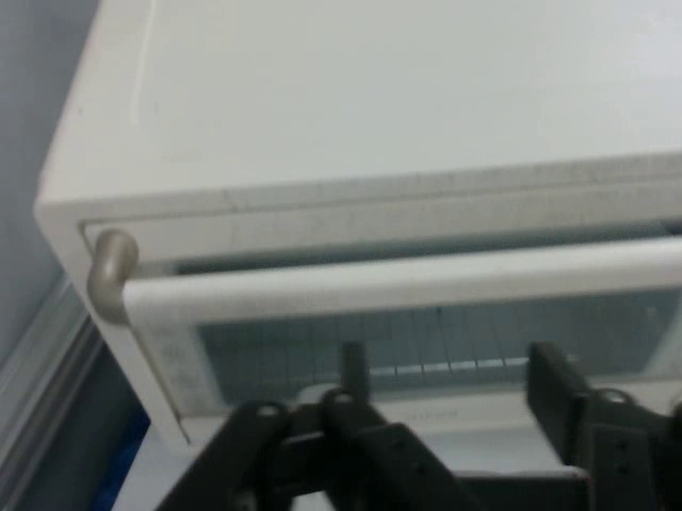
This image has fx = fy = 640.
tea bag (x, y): No tea bag visible.
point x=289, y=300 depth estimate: 0.31 m.
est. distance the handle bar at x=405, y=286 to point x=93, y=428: 0.63 m.
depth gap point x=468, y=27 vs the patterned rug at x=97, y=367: Not in this picture.
